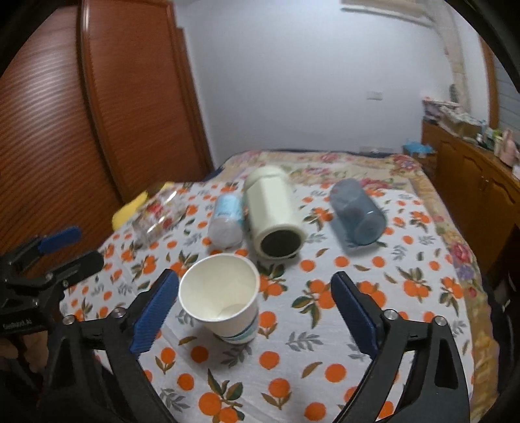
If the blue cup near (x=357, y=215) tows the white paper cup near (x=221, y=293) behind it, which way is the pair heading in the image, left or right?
right
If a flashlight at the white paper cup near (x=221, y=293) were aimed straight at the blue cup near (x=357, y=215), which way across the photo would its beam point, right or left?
right
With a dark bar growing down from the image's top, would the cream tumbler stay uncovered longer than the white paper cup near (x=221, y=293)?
no
